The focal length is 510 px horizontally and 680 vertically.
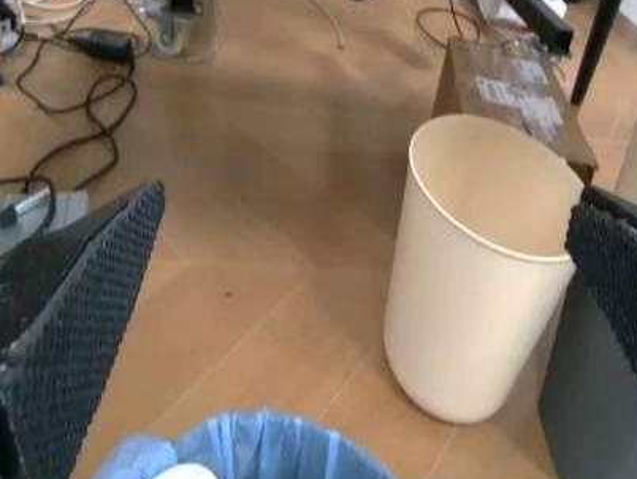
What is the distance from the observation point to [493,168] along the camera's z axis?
28.07 inches

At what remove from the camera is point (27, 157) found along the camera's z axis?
906mm

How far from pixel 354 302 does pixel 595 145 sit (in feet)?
2.59

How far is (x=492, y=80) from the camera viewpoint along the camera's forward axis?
90.9cm

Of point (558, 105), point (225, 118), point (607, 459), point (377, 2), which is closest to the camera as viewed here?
point (607, 459)

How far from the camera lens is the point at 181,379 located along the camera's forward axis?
0.69 metres

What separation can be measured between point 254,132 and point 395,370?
20.26 inches

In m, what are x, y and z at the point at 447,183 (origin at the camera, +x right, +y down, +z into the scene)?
(0.184, -0.060, 0.726)

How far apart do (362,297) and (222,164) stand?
345 millimetres

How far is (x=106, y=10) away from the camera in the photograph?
1292 millimetres

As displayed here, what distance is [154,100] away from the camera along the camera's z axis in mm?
1077

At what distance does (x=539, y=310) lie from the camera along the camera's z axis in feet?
1.92

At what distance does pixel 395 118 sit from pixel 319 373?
60.7 cm

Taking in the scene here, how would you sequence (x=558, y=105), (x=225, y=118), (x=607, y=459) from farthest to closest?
(x=225, y=118), (x=558, y=105), (x=607, y=459)

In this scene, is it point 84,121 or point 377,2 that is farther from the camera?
point 377,2

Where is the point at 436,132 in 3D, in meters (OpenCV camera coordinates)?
(0.161, -0.109, 0.689)

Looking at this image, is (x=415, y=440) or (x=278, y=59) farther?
(x=278, y=59)

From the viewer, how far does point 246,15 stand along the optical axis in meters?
1.41

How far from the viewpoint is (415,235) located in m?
0.62

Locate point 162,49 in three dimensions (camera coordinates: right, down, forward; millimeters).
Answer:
(-367, -336, 1201)

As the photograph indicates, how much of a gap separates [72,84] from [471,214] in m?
0.84

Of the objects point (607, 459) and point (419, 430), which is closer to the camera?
point (607, 459)

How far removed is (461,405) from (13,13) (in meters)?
1.05
